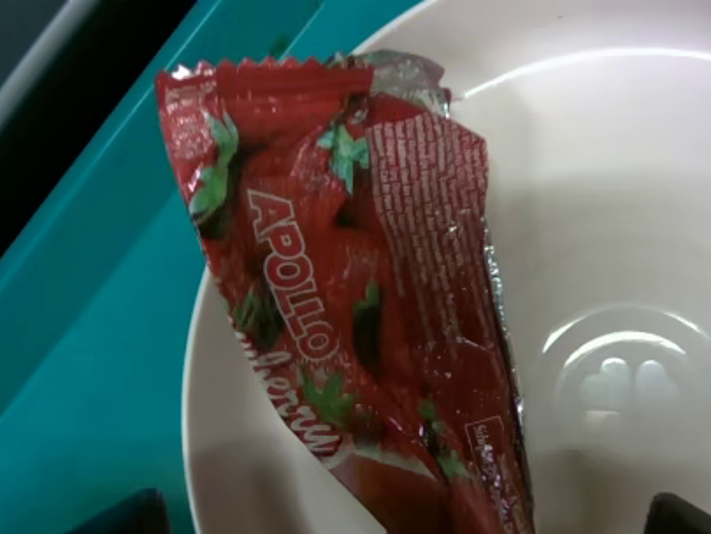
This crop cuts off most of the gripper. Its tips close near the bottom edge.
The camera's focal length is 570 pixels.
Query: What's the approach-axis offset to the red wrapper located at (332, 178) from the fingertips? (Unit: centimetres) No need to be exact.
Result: ~3 cm
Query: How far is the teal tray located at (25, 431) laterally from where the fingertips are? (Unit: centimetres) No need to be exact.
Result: 10 cm left
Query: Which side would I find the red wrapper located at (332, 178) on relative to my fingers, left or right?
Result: left
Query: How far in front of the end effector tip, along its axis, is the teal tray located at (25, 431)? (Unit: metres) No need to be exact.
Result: ~0.05 m
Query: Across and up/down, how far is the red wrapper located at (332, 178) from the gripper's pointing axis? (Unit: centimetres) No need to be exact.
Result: 1 cm left / 5 cm up
